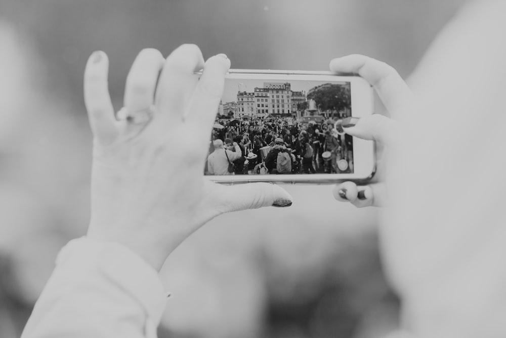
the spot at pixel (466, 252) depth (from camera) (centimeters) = 29.7
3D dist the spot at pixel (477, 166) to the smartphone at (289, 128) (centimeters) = 11.2
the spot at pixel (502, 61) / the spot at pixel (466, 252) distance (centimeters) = 12.0
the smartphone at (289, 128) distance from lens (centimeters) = 28.6
